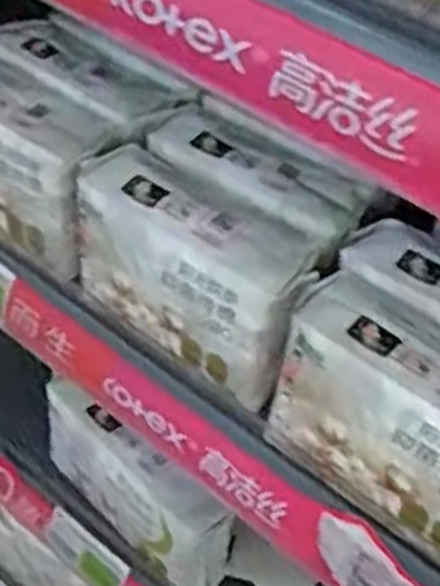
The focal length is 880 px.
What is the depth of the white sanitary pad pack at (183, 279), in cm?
47.5
